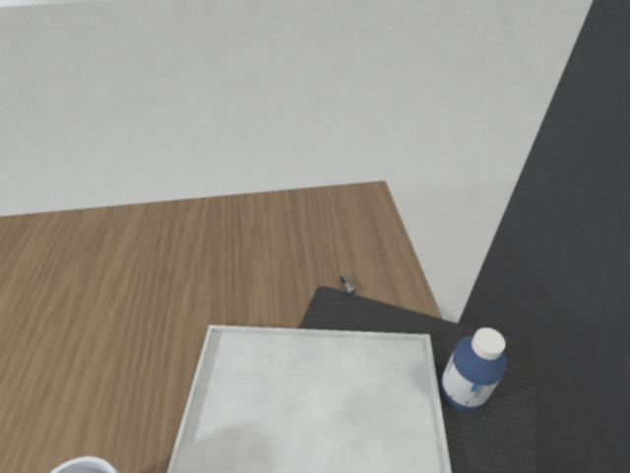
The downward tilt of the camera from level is 45 degrees.
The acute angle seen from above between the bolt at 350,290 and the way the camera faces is 25 degrees.
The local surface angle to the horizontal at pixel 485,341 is 0 degrees.
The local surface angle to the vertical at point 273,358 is 90 degrees.
